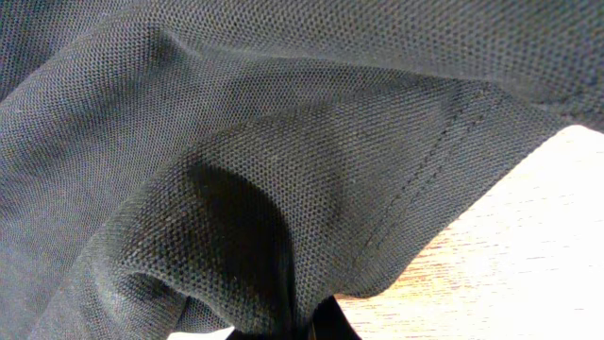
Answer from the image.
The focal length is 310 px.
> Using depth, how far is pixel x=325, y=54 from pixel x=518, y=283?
3.2 in
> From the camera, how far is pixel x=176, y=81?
3.5 in
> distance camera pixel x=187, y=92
3.6 in
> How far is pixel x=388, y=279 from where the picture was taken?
3.6 in
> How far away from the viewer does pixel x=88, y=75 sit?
3.3 in
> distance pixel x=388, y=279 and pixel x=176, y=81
3.4 in
